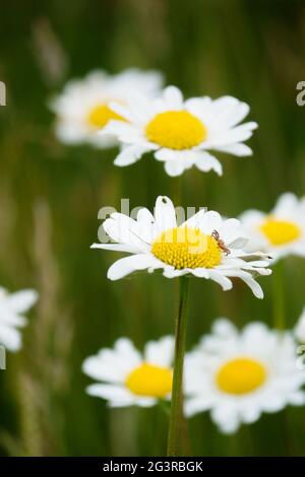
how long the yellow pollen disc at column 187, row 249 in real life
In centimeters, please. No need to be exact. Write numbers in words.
Two centimetres
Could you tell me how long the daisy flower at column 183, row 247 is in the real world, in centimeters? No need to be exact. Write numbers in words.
Four centimetres
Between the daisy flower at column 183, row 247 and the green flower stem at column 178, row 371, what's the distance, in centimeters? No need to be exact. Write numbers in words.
Three centimetres
